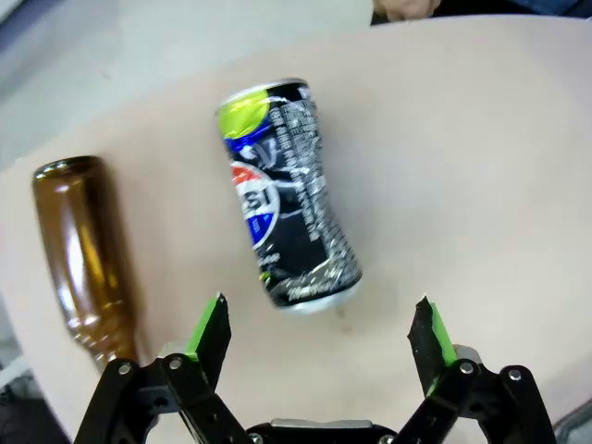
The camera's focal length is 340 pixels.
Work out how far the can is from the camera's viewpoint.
6.1 in
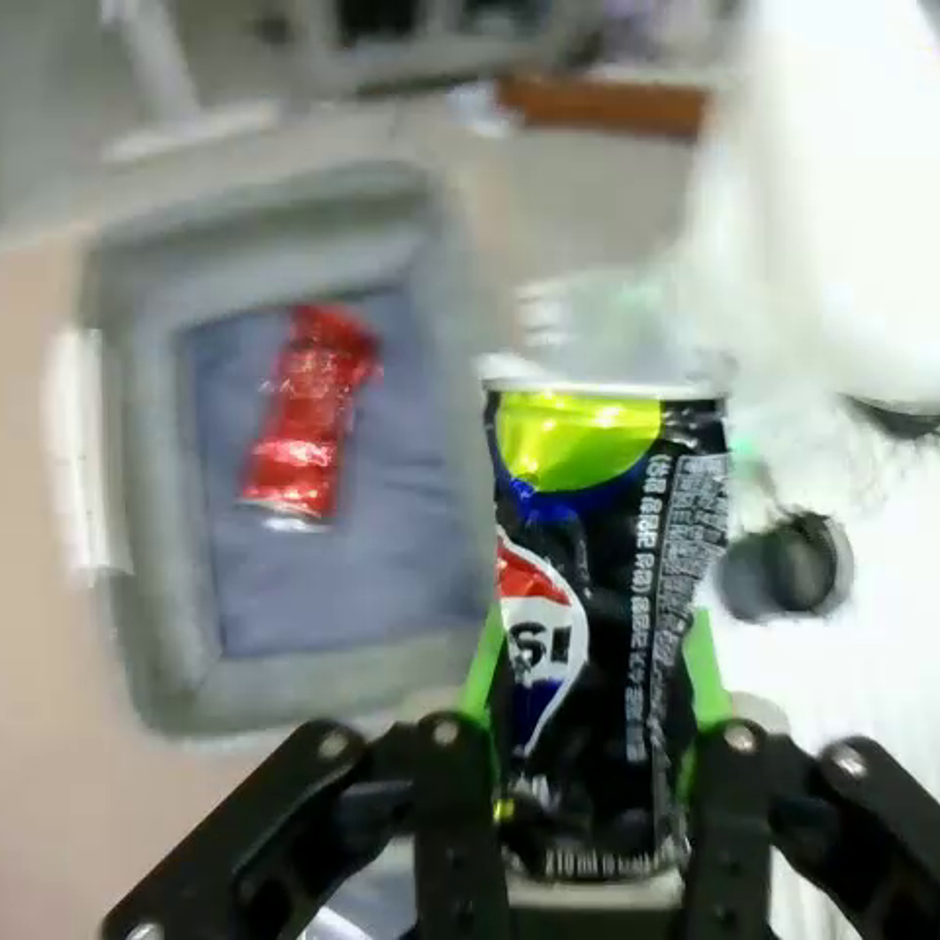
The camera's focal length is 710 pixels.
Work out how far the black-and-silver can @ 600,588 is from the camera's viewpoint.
4.9 in
